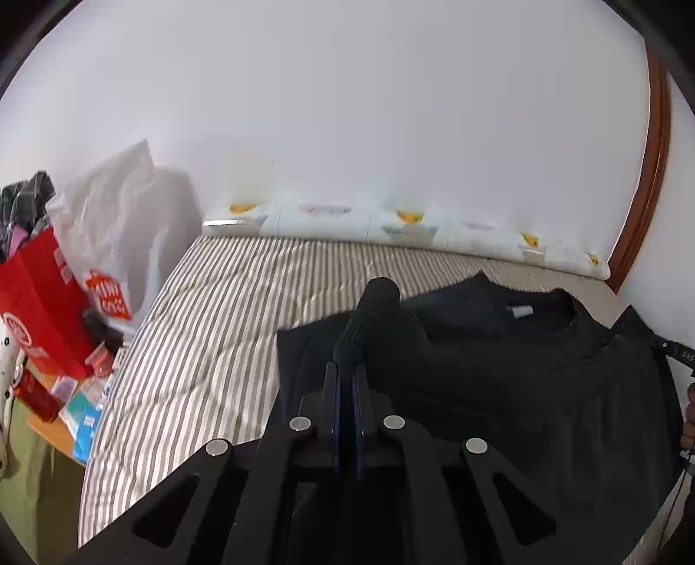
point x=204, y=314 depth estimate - 243 millimetres
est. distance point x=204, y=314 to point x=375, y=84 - 353 millimetres
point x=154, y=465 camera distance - 129 millimetres
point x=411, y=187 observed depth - 366 millimetres
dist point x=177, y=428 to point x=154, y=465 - 37 millimetres
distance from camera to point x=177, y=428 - 156 millimetres
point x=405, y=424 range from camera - 73 millimetres
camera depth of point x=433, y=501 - 44 millimetres
